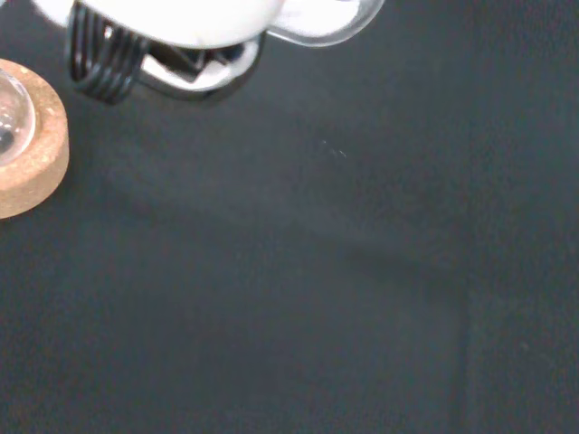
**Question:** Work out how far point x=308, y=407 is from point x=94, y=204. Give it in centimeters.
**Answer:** 15.7

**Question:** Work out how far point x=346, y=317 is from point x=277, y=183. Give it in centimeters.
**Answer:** 9.2

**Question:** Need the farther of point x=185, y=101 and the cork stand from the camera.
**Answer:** point x=185, y=101

